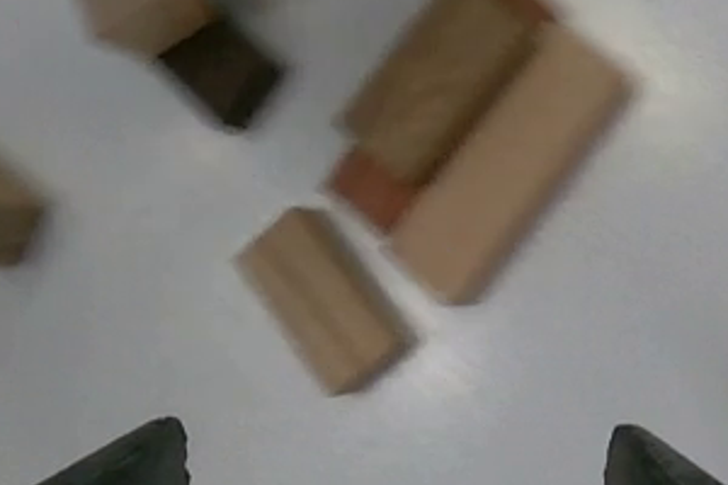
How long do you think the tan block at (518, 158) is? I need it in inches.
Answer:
About 3.4 in.
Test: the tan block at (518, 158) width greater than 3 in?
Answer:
No.
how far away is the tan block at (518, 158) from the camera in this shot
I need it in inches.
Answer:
About 11.4 in.
